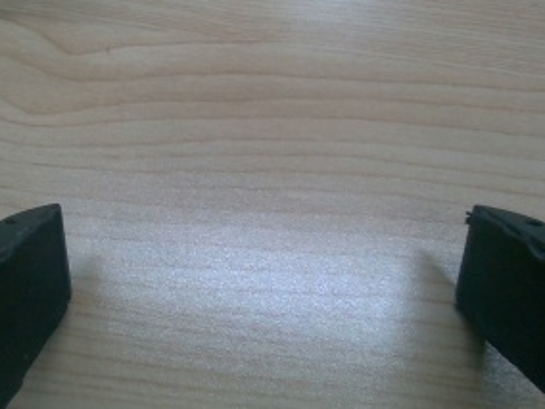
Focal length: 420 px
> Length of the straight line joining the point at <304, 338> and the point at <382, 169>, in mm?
52mm.
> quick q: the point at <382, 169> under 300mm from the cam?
Yes.
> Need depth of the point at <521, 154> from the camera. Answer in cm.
12.7cm.
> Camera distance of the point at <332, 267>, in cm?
10.6cm.
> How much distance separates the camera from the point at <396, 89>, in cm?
13.3cm.
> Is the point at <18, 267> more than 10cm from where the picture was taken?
No.
